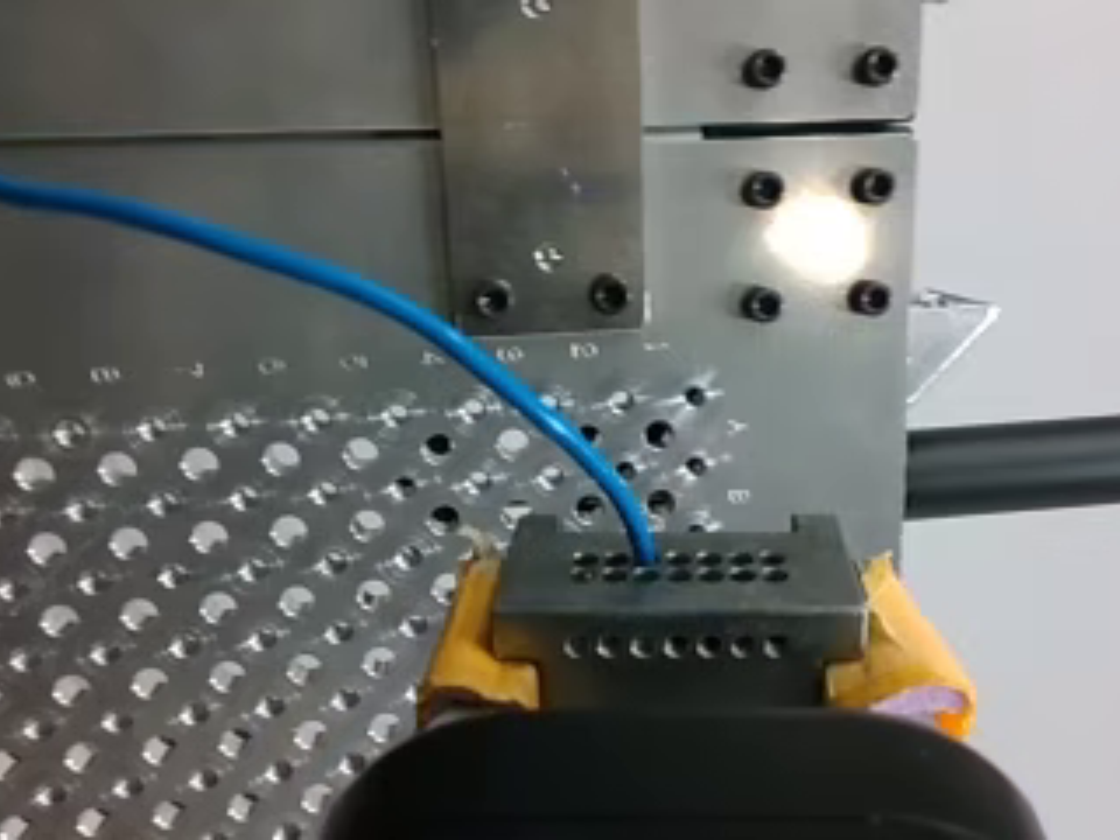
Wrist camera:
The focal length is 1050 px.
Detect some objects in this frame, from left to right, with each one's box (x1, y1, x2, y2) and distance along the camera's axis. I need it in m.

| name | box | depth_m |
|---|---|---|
| metal rectangular plate | [430, 0, 644, 336] | 0.261 |
| black screw | [472, 280, 514, 318] | 0.271 |
| black screw | [588, 273, 630, 315] | 0.274 |
| black screw | [742, 49, 788, 91] | 0.269 |
| black screw | [742, 287, 784, 322] | 0.283 |
| black screw | [742, 172, 784, 210] | 0.278 |
| black screw | [847, 280, 892, 318] | 0.289 |
| black screw | [850, 168, 896, 206] | 0.281 |
| black screw | [854, 46, 900, 88] | 0.274 |
| clear plastic piece | [906, 290, 1001, 406] | 0.311 |

